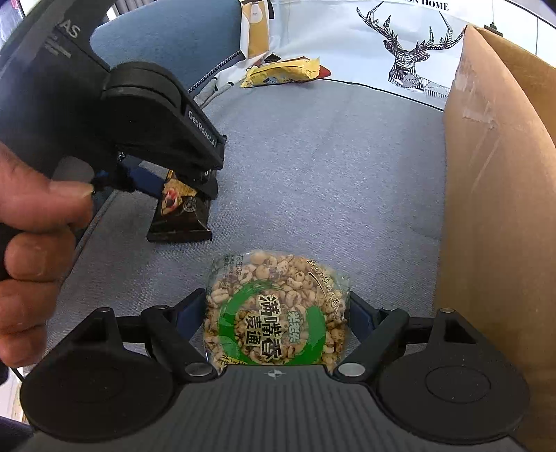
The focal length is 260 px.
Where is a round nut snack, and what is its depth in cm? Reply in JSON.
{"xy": [275, 308], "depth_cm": 11.0}
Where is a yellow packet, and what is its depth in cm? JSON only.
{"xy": [302, 69], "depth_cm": 26.9}
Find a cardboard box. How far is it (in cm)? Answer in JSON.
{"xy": [497, 270], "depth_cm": 8.1}
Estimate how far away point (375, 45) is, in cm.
31.9
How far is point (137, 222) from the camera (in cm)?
21.6
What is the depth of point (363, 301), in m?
0.11
